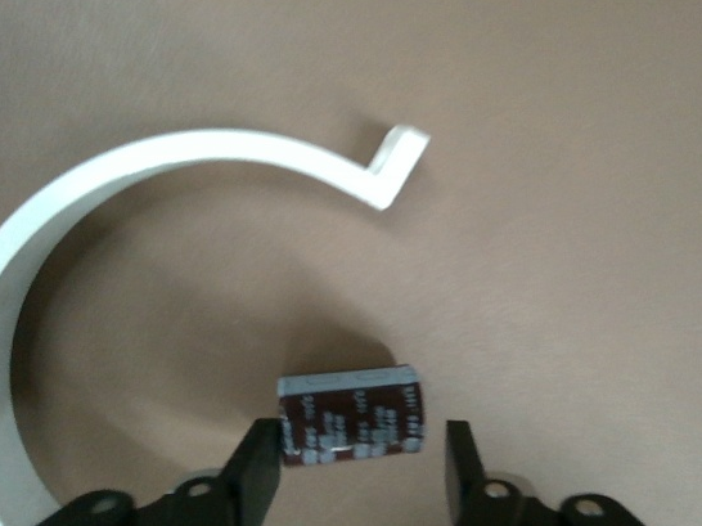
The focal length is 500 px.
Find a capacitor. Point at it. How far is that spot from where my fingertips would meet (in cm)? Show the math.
Where the fingertips would meet: pixel (361, 464), depth: about 16.4 cm
Capacitor: pixel (351, 417), depth: about 14.7 cm
Forward = object depth - fingertip depth = 14.7 - 16.4 = -1.7 cm
Right of the fingertips: about -0.2 cm
Down from the fingertips: about -2.0 cm
Total distance = sqrt(forward^2 + right^2 + down^2) = sqrt((-1.7)^2 + (-0.2)^2 + (-2.0)^2) = 2.6 cm
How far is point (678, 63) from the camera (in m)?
0.189
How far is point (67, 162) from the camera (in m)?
0.146
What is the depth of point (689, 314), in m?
0.205
